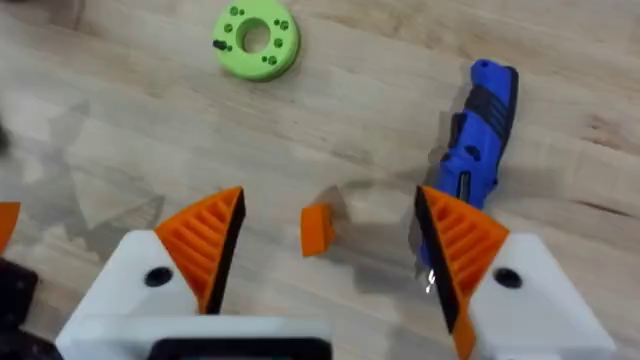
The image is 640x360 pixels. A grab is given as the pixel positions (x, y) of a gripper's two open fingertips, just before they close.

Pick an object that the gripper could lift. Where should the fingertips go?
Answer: [[291, 238], [336, 219]]

